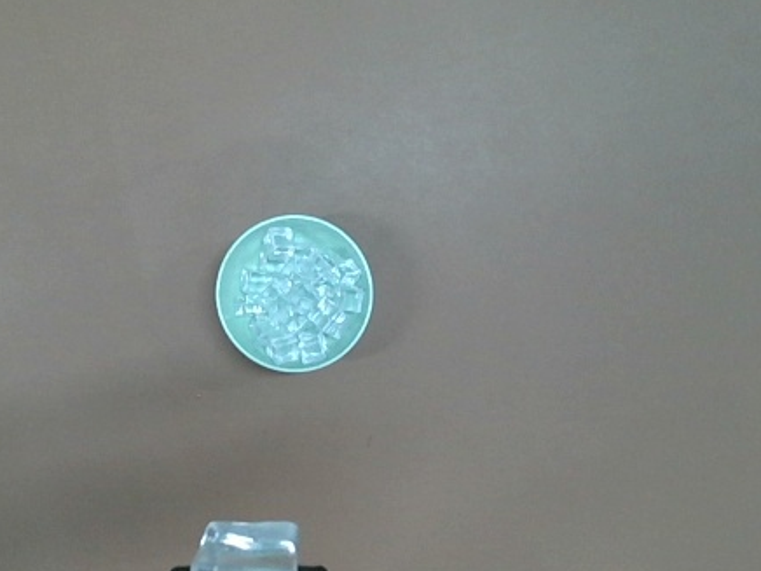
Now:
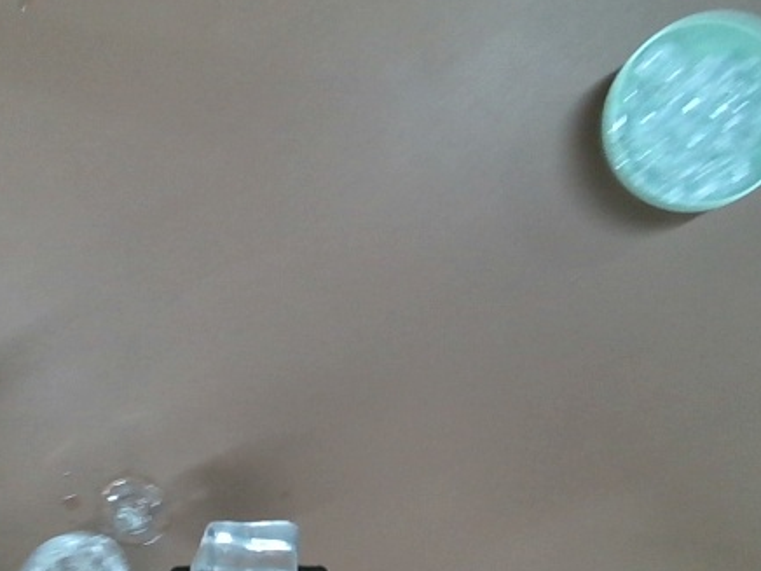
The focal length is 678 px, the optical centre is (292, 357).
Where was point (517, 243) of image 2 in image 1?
[153, 354]
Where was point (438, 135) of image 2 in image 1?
[105, 245]
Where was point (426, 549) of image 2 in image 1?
out of view
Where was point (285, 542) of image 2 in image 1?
moved
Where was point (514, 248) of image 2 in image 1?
[149, 358]
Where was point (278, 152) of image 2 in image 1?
out of view
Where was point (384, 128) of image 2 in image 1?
[60, 225]
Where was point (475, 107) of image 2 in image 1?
[140, 230]
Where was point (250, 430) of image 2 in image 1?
out of view
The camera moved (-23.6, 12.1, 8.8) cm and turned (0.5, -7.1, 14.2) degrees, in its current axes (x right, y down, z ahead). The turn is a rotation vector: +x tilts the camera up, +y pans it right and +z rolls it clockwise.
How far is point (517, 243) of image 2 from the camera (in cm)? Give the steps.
Match in image 1: (153, 354)
Lens distortion: small
With the camera's turn undone = (153, 354) rotated by (-0.5, 7.1, -14.2) degrees = (242, 383)
Shift in x = 242 - 517 = -275 px
Pixels from centre = 242 - 292 = -50 px
Depth = (focal length · move right - pixels from centre · move ahead) / shift = (678 · (-23.6) - (-50) · 8.8) / (-275) = (-16000.8 - (-440)) / (-275) = -15560.8 / (-275) = 56.6 cm
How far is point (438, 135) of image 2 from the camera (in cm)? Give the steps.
Match in image 1: (105, 245)
Lens distortion: small
With the camera's turn undone = (105, 245) rotated by (-0.5, 7.1, -14.2) degrees = (172, 292)
Shift in x = 172 - 438 = -266 px
Pixels from centre = 172 - 292 = -120 px
Depth = (focal length · move right - pixels from centre · move ahead) / shift = (678 · (-23.6) - (-120) · 8.8) / (-266) = (-16000.8 - (-1056)) / (-266) = -14944.8 / (-266) = 56.2 cm
